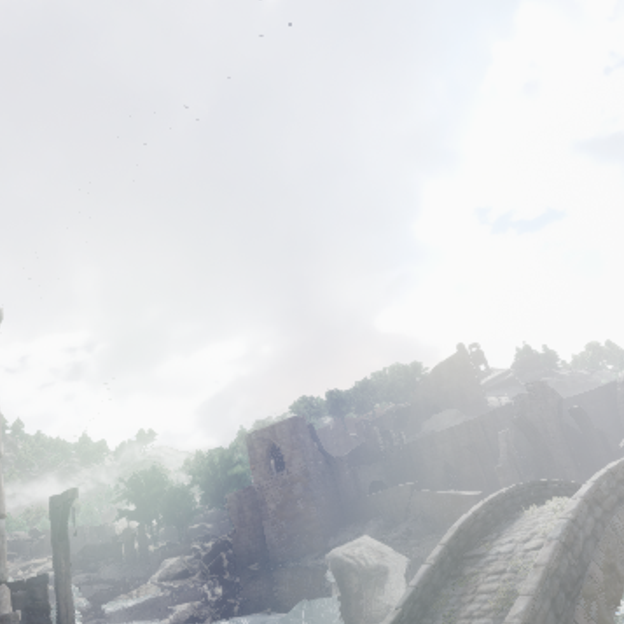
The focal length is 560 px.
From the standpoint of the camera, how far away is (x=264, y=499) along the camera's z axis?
5083cm

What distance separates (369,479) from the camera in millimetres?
53327

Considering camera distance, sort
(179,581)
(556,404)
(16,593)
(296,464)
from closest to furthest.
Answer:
(16,593) < (556,404) < (296,464) < (179,581)

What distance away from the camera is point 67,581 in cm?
1120

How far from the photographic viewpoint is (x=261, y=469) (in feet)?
170

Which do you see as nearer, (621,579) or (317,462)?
(621,579)

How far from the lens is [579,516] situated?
12258 millimetres

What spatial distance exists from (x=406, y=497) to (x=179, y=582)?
25275 mm

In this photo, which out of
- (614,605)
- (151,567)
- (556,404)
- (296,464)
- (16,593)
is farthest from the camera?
(151,567)

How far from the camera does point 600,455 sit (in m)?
39.5

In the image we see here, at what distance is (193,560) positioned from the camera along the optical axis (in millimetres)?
58250

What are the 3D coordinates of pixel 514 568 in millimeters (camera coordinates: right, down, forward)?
(4597, 5846, 12934)

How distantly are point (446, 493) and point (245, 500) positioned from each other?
22.0 metres

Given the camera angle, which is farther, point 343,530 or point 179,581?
point 179,581

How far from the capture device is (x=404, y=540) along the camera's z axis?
132ft

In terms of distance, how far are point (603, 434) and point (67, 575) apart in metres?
38.5

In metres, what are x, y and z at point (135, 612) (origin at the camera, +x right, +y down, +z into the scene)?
(-14.87, 25.27, 47.05)

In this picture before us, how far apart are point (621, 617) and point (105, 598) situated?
61.3 meters

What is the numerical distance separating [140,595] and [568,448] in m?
36.6

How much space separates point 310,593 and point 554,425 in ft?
66.1

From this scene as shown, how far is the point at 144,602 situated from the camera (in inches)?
1866

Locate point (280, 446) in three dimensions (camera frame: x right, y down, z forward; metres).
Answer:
(-2.91, 12.25, 50.97)

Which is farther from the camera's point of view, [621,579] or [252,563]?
[252,563]
